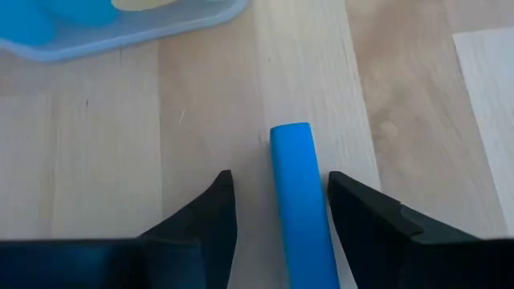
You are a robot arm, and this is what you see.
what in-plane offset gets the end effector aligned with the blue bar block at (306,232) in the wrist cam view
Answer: 0.6 cm to the right, 0.3 cm down
